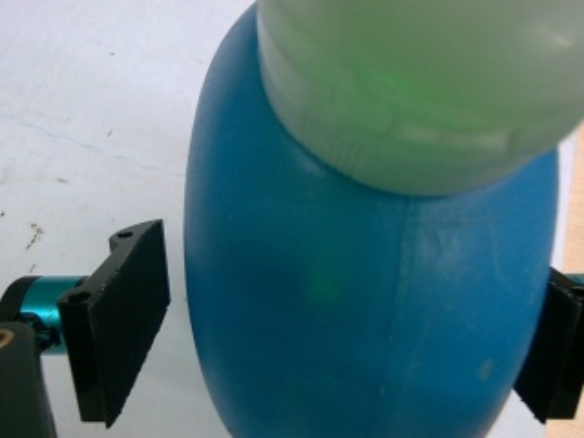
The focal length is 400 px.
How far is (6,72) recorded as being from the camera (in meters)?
0.243

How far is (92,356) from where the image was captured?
66mm

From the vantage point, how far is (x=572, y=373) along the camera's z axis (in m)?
0.072

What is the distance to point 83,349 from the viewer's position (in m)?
0.066

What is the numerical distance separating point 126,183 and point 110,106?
0.055 m

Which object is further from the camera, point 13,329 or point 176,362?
point 176,362

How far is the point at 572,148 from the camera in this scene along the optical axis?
26.1 centimetres

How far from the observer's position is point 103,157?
228 mm

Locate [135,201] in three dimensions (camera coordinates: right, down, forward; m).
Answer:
(-0.089, -0.010, 0.220)

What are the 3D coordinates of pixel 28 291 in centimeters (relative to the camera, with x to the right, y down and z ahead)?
(-5.1, 1.4, 7.3)

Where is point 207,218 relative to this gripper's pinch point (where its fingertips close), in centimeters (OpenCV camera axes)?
(-1.2, -0.7, -6.5)

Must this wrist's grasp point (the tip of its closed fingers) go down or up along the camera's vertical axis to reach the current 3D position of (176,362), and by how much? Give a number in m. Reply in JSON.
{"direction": "down", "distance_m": 0.065}

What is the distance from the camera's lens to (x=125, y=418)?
18.3 centimetres

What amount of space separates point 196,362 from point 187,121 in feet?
0.462

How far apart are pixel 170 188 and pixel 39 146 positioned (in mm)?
85

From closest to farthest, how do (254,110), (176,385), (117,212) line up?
(254,110)
(176,385)
(117,212)

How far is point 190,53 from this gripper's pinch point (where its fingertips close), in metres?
0.199

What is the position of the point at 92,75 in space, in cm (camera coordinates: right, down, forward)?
(-12.9, -9.3, 24.7)

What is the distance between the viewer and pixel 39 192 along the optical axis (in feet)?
0.711

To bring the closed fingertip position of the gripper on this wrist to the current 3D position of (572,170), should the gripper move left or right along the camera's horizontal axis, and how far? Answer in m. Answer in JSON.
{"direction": "right", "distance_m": 0.171}

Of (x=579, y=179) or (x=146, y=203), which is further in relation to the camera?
(x=579, y=179)

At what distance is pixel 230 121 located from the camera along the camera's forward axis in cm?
4.6

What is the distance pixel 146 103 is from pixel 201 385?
6.68 inches

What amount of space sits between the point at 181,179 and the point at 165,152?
0.83 inches

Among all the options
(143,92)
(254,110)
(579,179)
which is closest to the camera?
(254,110)

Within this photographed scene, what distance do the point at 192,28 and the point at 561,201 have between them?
0.849 ft

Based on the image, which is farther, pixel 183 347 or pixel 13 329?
pixel 183 347
